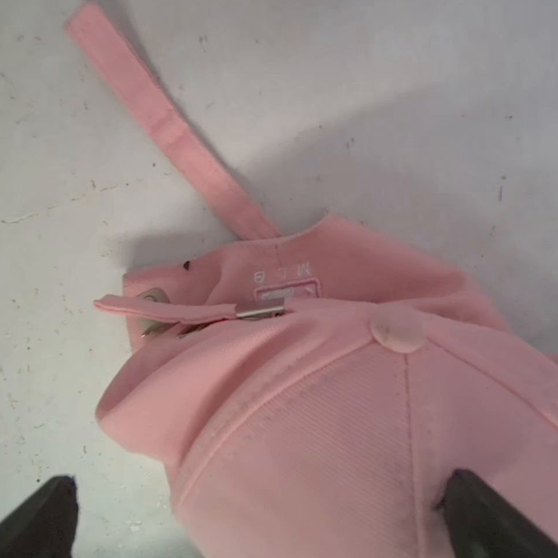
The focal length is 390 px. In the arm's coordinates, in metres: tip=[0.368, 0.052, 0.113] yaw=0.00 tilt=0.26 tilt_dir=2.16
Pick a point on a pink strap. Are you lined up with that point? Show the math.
Pink strap: at (91, 29)
Going straight down, the gripper lands at: (264, 467)
Offset right in the image ≈ -0.089 m
Offset up in the image ≈ 0.126 m
Image right, in the arm's axes = (cos(yaw), sin(yaw)) = (cos(0.00), sin(0.00)) = (1.000, 0.000)
Image up, in the arm's axes = (-sin(yaw), cos(yaw)) = (0.000, 1.000)
Move = offset right * image right + offset up * image up = -0.089 * (1.000, 0.000) + 0.126 * (0.000, 1.000) = (-0.089, 0.126) m
Target = tip + move = (0.368, 0.052) + (-0.089, 0.126) = (0.279, 0.178) m
Length of the move = sqrt((-0.089)^2 + 0.126^2) = 0.154 m
Lined up (within 0.02 m)? 0.154 >= 0.02, so no
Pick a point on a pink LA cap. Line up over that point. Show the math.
Pink LA cap: at (311, 419)
Going straight down, the gripper lands at: (264, 467)
Offset right in the image ≈ 0.012 m
Offset up in the image ≈ 0.013 m
Image right, in the arm's axes = (cos(yaw), sin(yaw)) = (cos(0.00), sin(0.00)) = (1.000, 0.000)
Image up, in the arm's axes = (-sin(yaw), cos(yaw)) = (0.000, 1.000)
Move = offset right * image right + offset up * image up = 0.012 * (1.000, 0.000) + 0.013 * (0.000, 1.000) = (0.012, 0.013) m
Target = tip + move = (0.368, 0.052) + (0.012, 0.013) = (0.380, 0.065) m
Length of the move = sqrt(0.012^2 + 0.013^2) = 0.018 m
Already lined up (within 0.02 m)? 0.018 < 0.02, so yes
